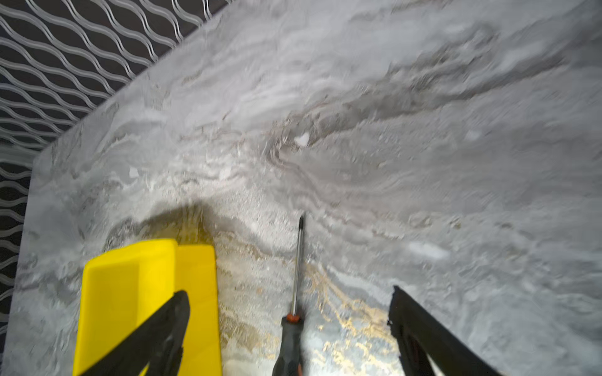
shift to point the fingers at the screwdriver: 0in to the right, 6in down
